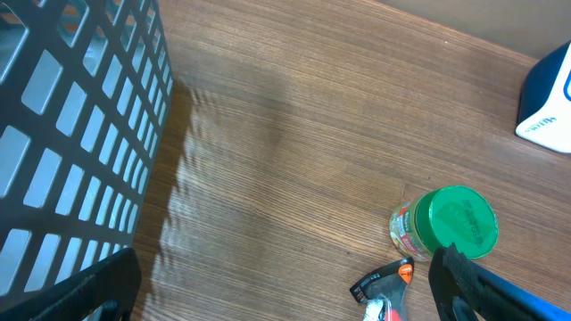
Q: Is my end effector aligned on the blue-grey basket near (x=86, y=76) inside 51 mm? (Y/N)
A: N
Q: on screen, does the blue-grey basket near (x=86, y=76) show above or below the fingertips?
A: above
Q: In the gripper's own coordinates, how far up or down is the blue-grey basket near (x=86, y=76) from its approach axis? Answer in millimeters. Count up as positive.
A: 46
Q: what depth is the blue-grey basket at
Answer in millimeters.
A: 153
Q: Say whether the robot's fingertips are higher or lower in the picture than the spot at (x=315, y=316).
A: higher
